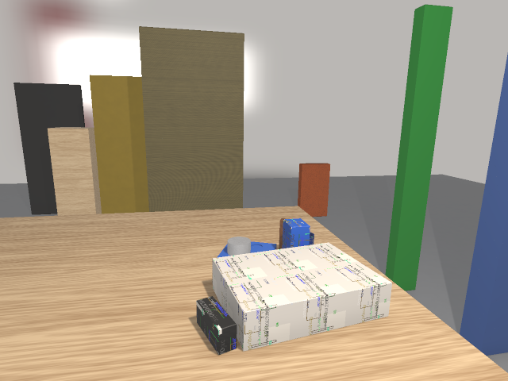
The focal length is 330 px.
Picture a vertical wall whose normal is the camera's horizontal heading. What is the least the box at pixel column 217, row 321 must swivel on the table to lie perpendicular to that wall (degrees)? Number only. 30
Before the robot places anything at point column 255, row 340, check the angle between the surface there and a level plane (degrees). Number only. 90
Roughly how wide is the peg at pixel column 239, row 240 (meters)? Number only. 0.051
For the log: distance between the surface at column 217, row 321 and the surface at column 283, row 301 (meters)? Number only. 0.096
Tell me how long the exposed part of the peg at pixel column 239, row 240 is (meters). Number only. 0.027
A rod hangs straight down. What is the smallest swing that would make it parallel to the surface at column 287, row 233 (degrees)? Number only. 0
